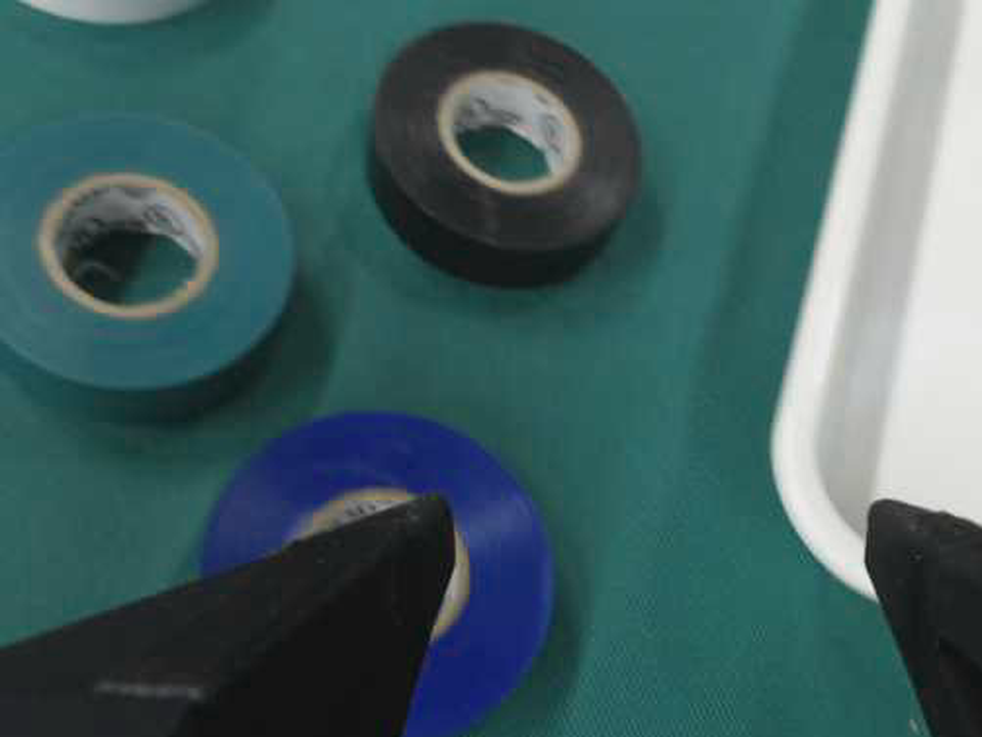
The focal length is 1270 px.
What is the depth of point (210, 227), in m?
0.293
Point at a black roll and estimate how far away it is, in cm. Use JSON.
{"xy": [490, 229], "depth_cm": 31.4}
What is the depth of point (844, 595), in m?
0.325
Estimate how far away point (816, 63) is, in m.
0.394
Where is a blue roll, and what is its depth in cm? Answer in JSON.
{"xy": [89, 176], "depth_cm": 28.9}
